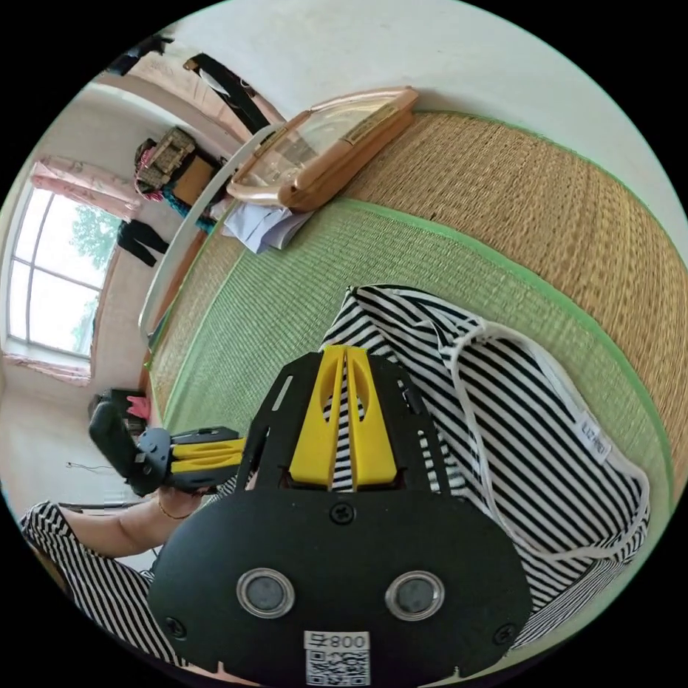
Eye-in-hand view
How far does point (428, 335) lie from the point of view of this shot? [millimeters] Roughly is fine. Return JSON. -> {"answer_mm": 161}
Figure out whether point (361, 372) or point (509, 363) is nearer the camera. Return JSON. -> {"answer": "point (361, 372)"}
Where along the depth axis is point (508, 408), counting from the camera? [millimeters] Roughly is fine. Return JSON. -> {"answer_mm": 122}
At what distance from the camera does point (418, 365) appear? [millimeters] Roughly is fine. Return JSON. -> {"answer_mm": 161}
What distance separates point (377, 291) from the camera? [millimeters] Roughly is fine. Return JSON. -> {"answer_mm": 186}
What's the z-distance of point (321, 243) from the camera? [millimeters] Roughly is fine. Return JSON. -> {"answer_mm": 251}
